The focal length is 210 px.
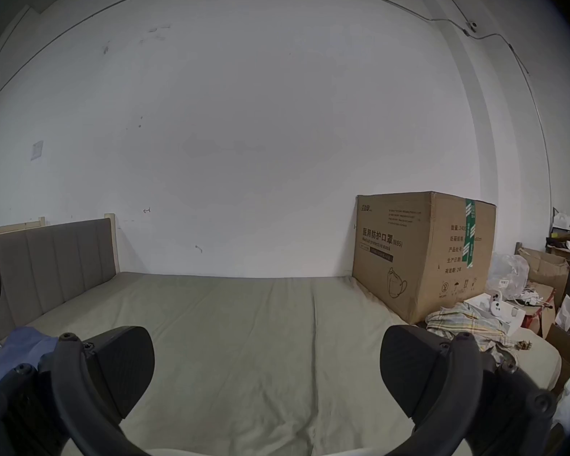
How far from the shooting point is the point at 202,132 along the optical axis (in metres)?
1.029

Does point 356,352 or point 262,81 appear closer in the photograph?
point 356,352

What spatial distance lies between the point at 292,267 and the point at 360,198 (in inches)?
22.33

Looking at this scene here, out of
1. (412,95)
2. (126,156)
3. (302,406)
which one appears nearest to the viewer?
(302,406)

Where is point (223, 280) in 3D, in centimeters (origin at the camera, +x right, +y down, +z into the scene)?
(-33.1, 28.8, 105.9)

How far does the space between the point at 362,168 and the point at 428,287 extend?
2.568ft

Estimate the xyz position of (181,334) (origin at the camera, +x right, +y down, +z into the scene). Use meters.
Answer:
(-0.325, 0.342, 0.538)

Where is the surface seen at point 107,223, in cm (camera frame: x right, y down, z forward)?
(-105.5, -3.3, 91.8)

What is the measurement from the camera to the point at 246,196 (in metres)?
1.103

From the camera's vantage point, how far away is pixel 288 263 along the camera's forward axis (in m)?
1.172

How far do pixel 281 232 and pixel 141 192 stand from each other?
0.875m

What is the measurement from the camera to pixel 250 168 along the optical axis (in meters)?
1.090

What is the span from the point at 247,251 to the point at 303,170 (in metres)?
0.556

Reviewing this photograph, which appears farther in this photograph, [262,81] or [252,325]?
[262,81]

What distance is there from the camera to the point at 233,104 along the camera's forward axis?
1.033 meters

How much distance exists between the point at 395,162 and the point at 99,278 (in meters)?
1.901

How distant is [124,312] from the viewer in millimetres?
585

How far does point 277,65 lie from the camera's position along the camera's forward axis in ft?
3.385

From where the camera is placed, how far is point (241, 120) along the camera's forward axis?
105.1cm

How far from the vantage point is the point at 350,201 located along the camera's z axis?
1.183 m

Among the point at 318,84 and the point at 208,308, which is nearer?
the point at 208,308

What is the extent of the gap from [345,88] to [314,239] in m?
0.988

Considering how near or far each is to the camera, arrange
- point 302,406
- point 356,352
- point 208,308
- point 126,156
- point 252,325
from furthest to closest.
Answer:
point 126,156, point 208,308, point 252,325, point 356,352, point 302,406
